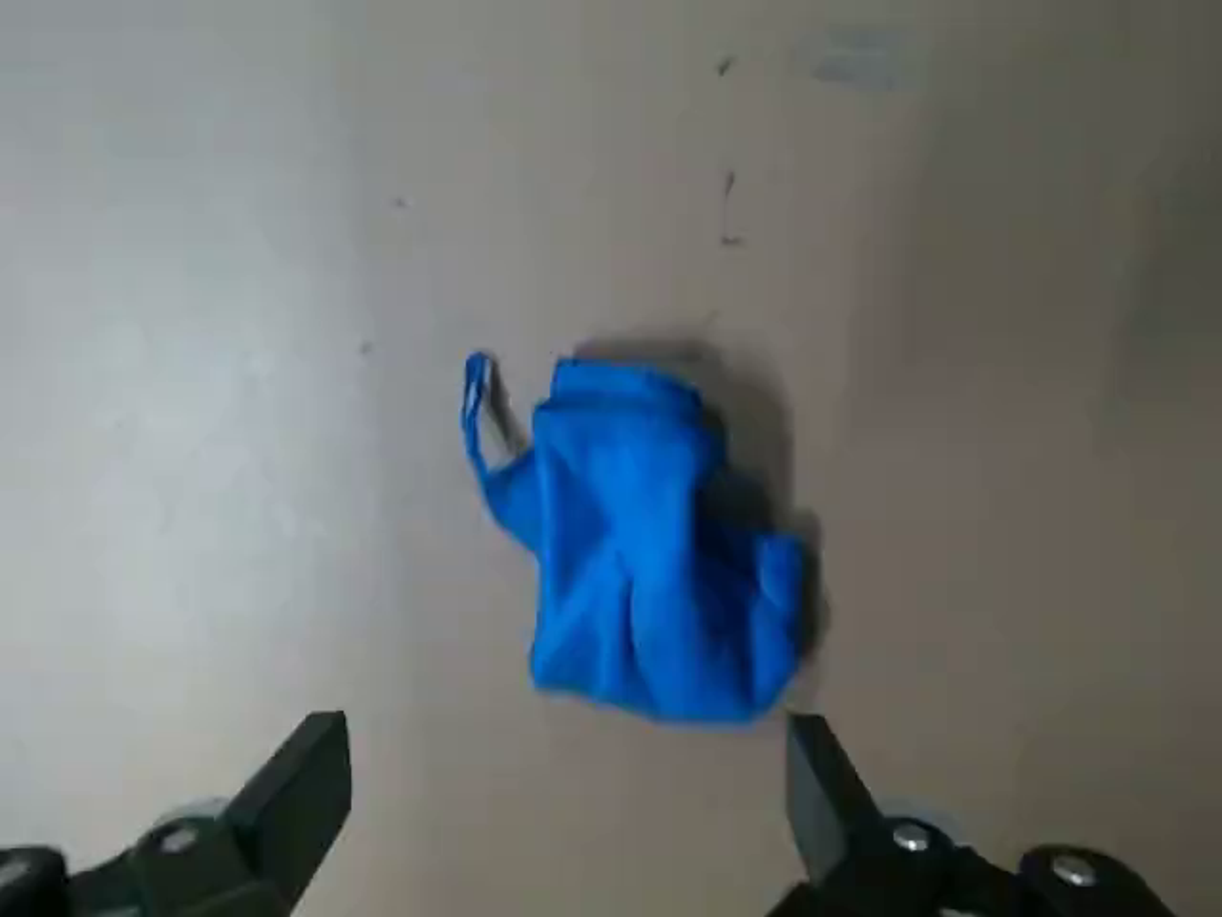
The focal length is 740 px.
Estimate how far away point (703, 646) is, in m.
0.274
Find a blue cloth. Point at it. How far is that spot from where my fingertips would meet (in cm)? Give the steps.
Where the fingertips would meet: pixel (573, 721), depth ~ 15.6 cm
Blue cloth: pixel (669, 602), depth ~ 26.7 cm
Ahead = object depth - fingertip depth = 26.7 - 15.6 = 11.1 cm
Right of the fingertips ~ 2.9 cm
Down from the fingertips ~ -0.4 cm
Distance = sqrt(ahead**2 + right**2 + down**2) = sqrt(11.1**2 + 2.9**2 + (-0.4)**2) = 11.5 cm
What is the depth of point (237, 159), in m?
0.263
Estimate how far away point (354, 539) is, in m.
0.311
